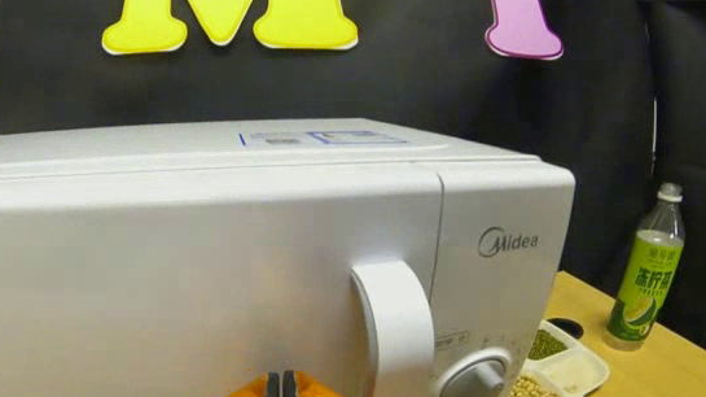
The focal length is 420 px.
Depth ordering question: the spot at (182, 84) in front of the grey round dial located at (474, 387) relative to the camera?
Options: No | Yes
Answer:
No
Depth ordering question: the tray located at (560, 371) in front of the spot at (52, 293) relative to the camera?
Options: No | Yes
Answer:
No
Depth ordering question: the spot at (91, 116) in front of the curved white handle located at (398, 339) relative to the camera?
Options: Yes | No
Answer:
No
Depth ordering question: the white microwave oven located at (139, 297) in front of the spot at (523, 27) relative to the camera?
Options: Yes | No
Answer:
Yes
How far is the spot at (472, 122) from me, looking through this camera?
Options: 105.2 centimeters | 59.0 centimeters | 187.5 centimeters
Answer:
59.0 centimeters
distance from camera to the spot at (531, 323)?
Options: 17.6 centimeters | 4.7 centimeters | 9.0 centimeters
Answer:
17.6 centimeters
